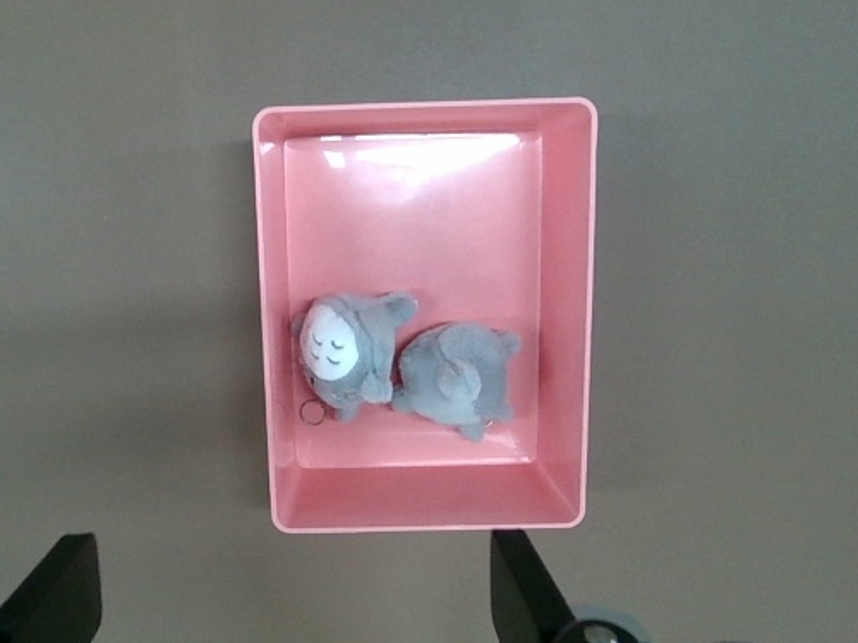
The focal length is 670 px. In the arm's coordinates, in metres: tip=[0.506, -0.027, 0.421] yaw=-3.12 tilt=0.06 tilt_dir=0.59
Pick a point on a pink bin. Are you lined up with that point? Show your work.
Pink bin: at (455, 203)
Where the gripper would land: (342, 308)
Gap right in the picture ≈ 0.097 m
Gap up in the picture ≈ 0.082 m
Picture right, in the arm's axes = (cos(yaw), sin(yaw)) = (cos(-3.12), sin(-3.12)) = (-1.000, -0.022)
Picture up, in the arm's axes = (-sin(yaw), cos(yaw)) = (0.022, -1.000)
Move = gap right × picture right + gap up × picture up = 0.097 × (-1.000, -0.022) + 0.082 × (0.022, -1.000) = (-0.095, -0.084) m
Target = tip + move = (0.506, -0.027) + (-0.095, -0.084) = (0.411, -0.111) m
Length of the move = √((-0.095)² + (-0.084)²) = 0.127 m
Lined up (within 0.02 m)? 0.127 ≥ 0.02, so no
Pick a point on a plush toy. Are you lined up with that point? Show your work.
Plush toy: at (455, 366)
Where the gripper would land: (342, 308)
Gap right in the picture ≈ 0.088 m
Gap up in the picture ≈ -0.043 m
Picture right, in the arm's axes = (cos(yaw), sin(yaw)) = (cos(-3.12), sin(-3.12)) = (-1.000, -0.022)
Picture up, in the arm's axes = (-sin(yaw), cos(yaw)) = (0.022, -1.000)
Move = gap right × picture right + gap up × picture up = 0.088 × (-1.000, -0.022) + (-0.043) × (0.022, -1.000) = (-0.089, 0.041) m
Target = tip + move = (0.506, -0.027) + (-0.089, 0.041) = (0.417, 0.014) m
Length of the move = √((-0.089)² + 0.041²) = 0.098 m
Lined up (within 0.02 m)? 0.098 ≥ 0.02, so no
